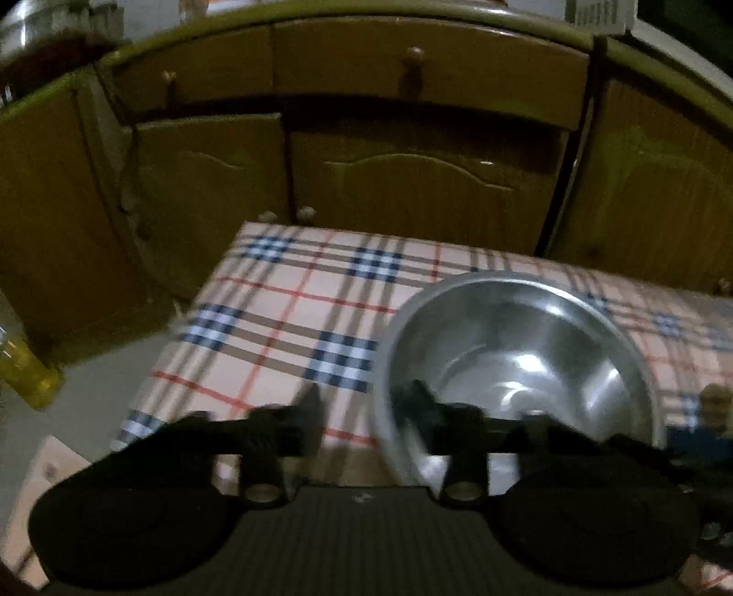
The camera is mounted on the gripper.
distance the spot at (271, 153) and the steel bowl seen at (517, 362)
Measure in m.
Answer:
around 0.421 meters
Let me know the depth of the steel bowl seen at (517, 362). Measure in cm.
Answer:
around 20.5 centimeters
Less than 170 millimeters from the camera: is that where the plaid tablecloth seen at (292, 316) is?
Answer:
no
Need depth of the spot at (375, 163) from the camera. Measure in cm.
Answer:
around 42.9 centimeters
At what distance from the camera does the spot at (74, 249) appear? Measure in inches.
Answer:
around 21.0 inches
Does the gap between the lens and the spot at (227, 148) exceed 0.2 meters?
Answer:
yes
